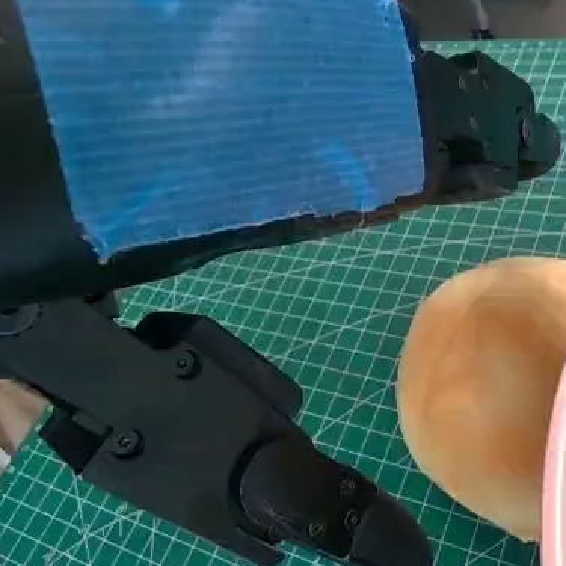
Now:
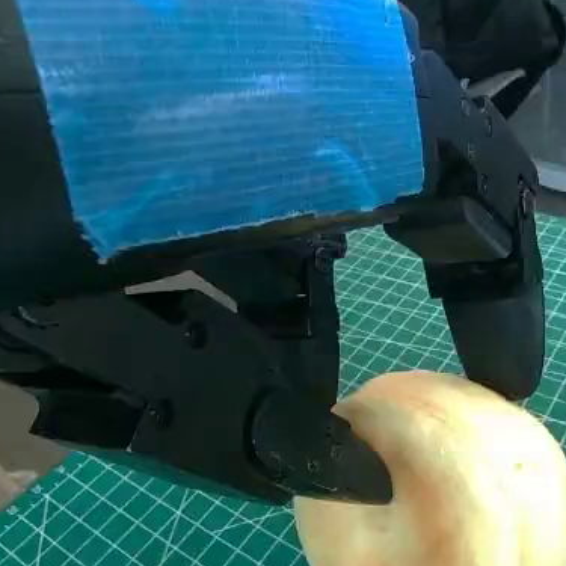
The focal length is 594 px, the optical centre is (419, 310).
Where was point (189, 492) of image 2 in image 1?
hidden
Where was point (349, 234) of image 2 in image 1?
hidden
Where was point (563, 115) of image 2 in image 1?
out of view
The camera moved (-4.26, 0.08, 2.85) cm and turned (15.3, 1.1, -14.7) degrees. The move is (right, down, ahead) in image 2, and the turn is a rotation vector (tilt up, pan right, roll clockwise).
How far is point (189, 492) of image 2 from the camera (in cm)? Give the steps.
Same point in image 1: hidden, so can't triangulate
Depth by eye ≈ 20.9 cm
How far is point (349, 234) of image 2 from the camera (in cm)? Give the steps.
Same point in image 1: hidden, so can't triangulate
Depth by eye ≈ 33.3 cm
